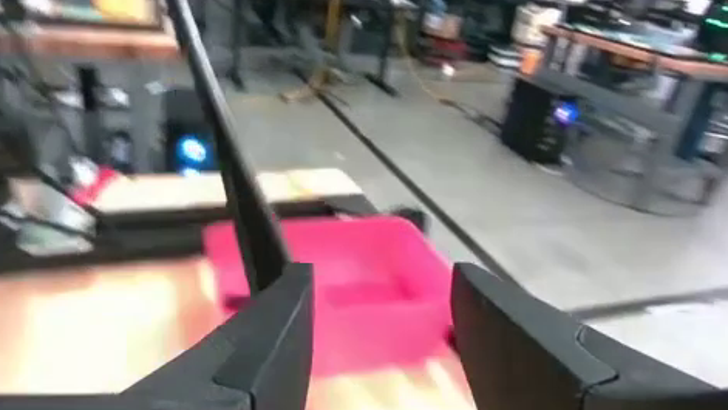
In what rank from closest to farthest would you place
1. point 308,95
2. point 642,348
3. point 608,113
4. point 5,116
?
point 5,116 → point 642,348 → point 608,113 → point 308,95

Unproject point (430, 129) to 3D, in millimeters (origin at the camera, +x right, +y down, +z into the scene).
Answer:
(499, -576, 3829)

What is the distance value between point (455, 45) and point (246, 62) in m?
2.124

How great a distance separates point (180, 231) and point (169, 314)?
4.32 inches

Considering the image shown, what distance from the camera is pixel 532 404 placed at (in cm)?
7.6

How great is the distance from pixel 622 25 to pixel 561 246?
74.63 inches

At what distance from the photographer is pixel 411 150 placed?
334.6cm

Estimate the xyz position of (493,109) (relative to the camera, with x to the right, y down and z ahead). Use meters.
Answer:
(1.113, -0.827, 4.359)

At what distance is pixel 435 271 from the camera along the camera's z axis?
42.7 centimetres

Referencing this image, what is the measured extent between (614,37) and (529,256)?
5.410ft

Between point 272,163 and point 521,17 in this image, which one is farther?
point 521,17

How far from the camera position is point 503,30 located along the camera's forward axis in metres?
5.238

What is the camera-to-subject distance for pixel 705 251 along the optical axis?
8.390 feet

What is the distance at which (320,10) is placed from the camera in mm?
4207

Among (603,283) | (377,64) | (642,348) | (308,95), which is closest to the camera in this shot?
(642,348)

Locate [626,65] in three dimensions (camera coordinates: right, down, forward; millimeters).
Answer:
(1692, -898, 3272)

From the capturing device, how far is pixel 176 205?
0.565m

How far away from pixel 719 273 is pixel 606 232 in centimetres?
50.6

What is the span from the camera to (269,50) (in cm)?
459.4

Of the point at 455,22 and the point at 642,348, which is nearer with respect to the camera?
the point at 642,348

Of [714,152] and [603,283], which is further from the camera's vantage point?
[714,152]

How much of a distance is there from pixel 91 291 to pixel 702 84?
3221 mm

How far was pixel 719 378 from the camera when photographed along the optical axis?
5.648 ft
